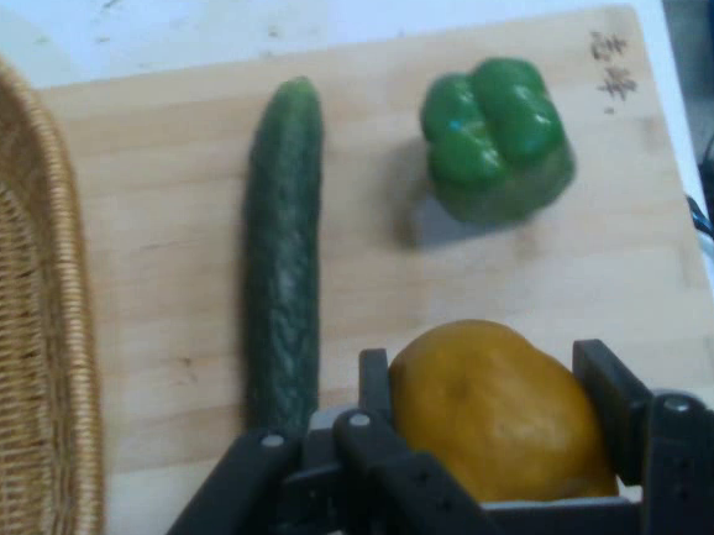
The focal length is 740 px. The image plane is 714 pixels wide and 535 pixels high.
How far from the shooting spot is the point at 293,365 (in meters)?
0.339

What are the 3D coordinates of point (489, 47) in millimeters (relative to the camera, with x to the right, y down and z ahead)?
(74, -123, 418)

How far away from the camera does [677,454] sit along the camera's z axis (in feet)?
0.382

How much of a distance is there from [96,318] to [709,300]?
308 millimetres

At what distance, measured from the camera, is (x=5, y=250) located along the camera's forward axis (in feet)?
1.270

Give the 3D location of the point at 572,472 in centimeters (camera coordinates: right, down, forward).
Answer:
(4.3, 4.1, 15.3)

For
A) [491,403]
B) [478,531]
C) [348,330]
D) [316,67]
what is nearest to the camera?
[478,531]

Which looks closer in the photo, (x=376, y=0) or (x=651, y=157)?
(x=651, y=157)

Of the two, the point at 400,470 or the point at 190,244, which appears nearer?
the point at 400,470

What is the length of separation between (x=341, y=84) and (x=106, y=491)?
24.2 cm

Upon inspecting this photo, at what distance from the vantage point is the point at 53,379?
361 mm

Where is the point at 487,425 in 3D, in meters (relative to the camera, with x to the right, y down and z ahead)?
(0.027, 0.032, 0.155)

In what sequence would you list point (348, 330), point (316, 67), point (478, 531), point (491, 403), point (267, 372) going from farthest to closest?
point (316, 67) > point (348, 330) > point (267, 372) > point (491, 403) > point (478, 531)

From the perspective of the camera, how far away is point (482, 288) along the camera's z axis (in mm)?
380

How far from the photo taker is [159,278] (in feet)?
1.266

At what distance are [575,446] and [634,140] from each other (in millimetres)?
286

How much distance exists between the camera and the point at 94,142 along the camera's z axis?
16.05 inches

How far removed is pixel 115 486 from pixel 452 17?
312 mm

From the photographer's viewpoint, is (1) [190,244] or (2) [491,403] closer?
(2) [491,403]

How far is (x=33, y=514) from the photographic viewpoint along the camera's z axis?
350 mm

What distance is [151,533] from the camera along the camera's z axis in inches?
13.98

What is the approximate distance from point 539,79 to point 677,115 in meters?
0.131

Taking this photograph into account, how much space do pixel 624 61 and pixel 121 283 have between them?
29.5cm
